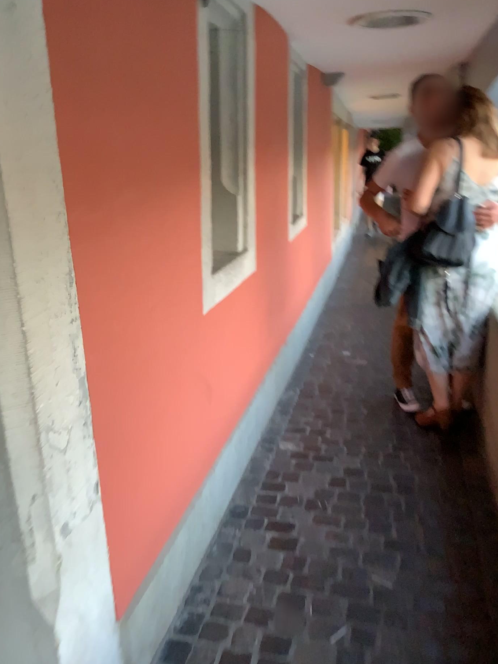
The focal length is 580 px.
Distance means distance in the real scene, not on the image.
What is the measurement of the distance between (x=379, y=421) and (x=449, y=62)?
8.84ft

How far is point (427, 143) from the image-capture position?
2.74 metres

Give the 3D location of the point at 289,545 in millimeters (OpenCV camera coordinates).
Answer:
(150, 786, 2150)

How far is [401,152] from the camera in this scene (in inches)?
115

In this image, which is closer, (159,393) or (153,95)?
(153,95)

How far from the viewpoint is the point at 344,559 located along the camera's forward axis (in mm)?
2065

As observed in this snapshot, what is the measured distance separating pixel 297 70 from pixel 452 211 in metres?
1.88

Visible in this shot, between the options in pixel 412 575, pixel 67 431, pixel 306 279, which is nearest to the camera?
pixel 67 431

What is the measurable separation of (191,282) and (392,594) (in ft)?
3.97

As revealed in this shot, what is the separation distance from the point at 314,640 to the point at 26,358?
1.24 metres

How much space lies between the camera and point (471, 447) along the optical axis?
283cm

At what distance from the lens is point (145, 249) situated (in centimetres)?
155

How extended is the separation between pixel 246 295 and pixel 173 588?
4.54ft

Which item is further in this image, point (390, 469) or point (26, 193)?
point (390, 469)

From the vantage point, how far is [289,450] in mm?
2854

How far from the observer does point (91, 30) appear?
1233 mm

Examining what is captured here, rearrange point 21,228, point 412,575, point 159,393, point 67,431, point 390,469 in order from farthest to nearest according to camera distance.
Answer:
1. point 390,469
2. point 412,575
3. point 159,393
4. point 67,431
5. point 21,228

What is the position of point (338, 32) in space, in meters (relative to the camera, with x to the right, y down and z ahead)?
(0.49, -1.65, 3.18)

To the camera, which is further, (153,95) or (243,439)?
(243,439)

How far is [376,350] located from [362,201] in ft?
4.89

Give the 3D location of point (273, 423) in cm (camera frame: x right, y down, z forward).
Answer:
(13, 50, 315)

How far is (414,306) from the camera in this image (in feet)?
9.87

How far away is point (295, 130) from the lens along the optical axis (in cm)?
400
